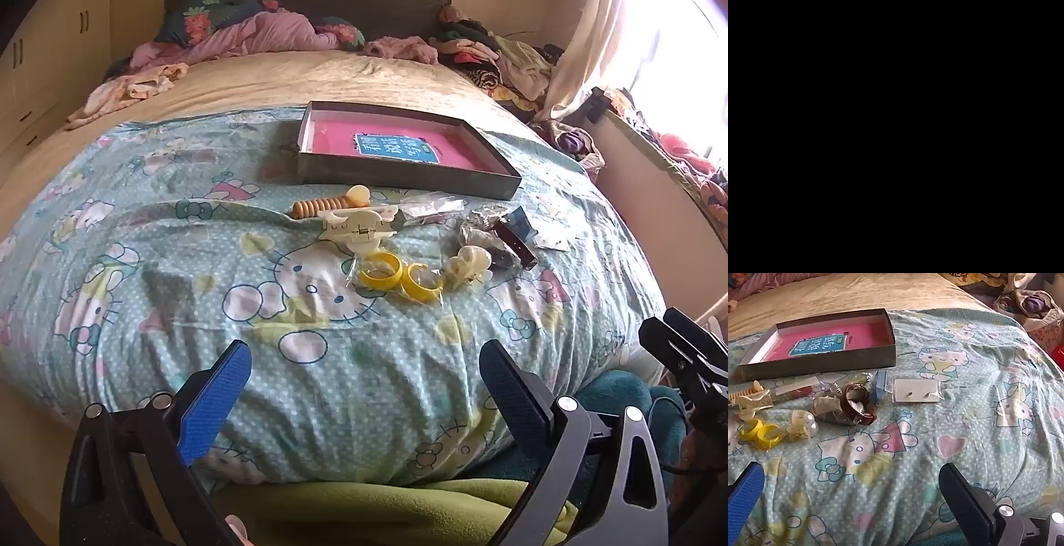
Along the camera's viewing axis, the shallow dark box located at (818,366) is 14 in out.
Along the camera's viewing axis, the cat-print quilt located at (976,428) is 10 in out.
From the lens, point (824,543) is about 7 in away.
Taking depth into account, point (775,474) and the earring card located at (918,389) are 9 in apart.
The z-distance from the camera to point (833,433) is 11 in.
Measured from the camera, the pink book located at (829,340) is 17 in away.
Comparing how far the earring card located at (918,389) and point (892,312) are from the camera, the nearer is the earring card located at (918,389).
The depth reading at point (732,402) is 11 in.
